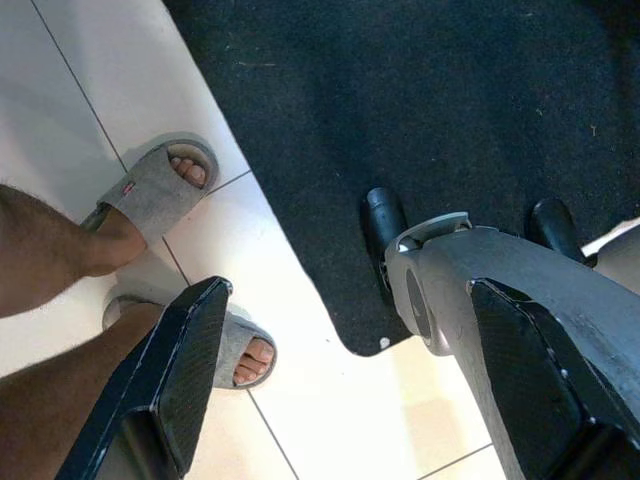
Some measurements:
camera to pixel (240, 54) distance pls
In cm, please. A rough figure will do. -> About 60 centimeters from the camera.
Find the distance between pixel (577, 64) and the camera. In cm, please. A rough figure will do. -> It's 60 centimeters away.
What's the distance from my viewpoint to pixel (358, 160)? In cm, please. A rough figure will do. -> It's about 61 centimeters away.
Tell me which of pixel (615, 363) and pixel (578, 44) is more distant from the lens. -> The farther one is pixel (578, 44).
